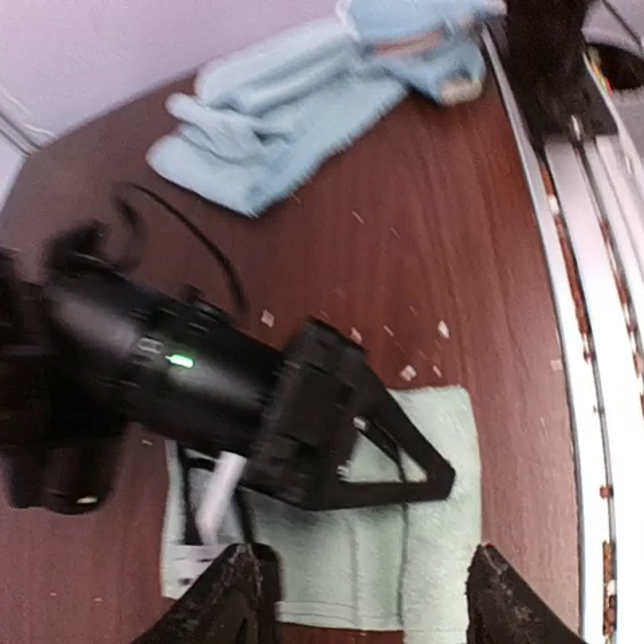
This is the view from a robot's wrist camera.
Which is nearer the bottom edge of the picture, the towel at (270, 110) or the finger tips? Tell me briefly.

The finger tips are closer to the bottom edge than the towel at (270, 110).

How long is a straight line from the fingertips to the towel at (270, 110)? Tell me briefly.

Approximately 37.1 cm.

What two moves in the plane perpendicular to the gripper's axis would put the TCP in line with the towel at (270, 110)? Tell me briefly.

Go 7.9 cm left and 11.9 cm up.

